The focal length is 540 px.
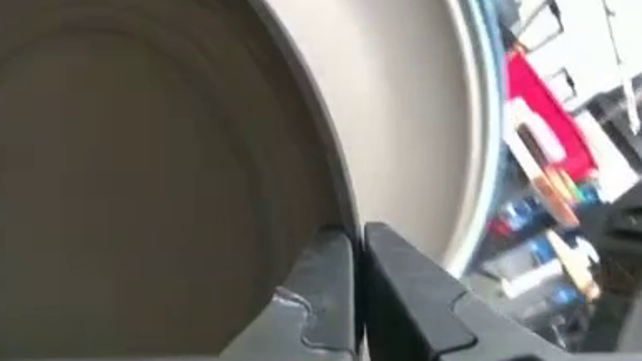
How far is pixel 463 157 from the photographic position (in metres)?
0.195

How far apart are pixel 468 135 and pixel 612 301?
328mm

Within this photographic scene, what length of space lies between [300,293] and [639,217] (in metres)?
0.471

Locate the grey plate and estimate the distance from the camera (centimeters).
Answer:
[418, 50], 19.3 centimeters

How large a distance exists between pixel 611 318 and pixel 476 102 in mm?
329

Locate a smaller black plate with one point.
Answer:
(83,185)

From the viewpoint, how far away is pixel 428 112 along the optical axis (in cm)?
19.6

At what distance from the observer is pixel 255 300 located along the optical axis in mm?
148

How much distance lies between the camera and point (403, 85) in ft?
0.641

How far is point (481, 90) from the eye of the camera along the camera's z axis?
192 mm

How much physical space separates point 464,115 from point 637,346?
0.332 metres

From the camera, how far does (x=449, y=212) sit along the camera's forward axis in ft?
0.646

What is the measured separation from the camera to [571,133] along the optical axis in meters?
2.006

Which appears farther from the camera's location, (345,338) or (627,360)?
(345,338)

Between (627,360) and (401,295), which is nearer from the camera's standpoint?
(627,360)

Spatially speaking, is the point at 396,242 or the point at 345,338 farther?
the point at 396,242

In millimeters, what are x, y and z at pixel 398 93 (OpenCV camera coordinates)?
(28, -32, 196)

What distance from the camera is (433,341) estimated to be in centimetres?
6.3

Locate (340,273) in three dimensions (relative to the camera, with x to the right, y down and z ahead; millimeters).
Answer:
(3, 14, 80)
